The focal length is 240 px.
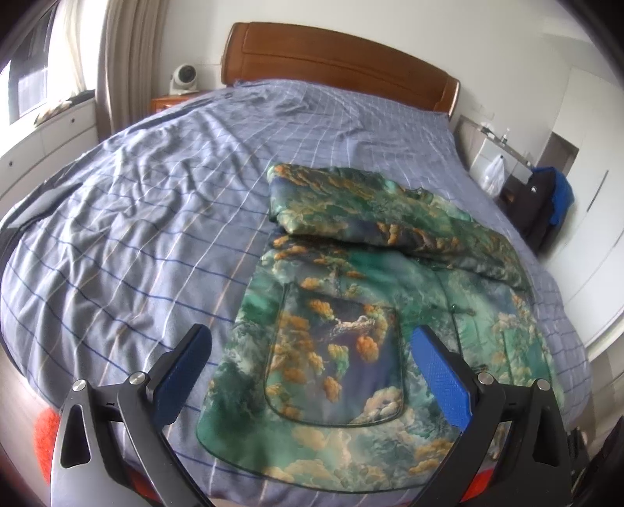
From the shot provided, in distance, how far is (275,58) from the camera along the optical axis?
1248mm

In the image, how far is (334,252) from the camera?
1.042ft

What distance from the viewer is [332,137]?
31.54 inches

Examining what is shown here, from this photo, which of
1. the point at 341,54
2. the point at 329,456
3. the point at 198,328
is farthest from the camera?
the point at 341,54

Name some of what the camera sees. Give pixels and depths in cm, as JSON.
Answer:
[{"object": "bedspread", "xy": [148, 218], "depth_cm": 31.1}]

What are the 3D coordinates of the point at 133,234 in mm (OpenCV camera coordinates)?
(-257, -34, 281)

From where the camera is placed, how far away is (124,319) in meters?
0.204

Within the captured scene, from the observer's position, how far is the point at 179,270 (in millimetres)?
263

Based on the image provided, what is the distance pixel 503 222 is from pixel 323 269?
788 mm

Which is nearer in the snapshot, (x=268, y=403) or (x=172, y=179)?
(x=268, y=403)

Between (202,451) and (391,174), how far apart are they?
2.478ft

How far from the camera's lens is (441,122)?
1.374 meters

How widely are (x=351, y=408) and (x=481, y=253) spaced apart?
1.306 feet

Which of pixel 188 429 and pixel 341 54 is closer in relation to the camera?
pixel 188 429

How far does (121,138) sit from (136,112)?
135.3 cm

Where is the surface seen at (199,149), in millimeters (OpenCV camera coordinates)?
(-269, -265, 502)

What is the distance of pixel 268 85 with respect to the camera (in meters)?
1.199

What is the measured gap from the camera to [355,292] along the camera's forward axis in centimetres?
27.7
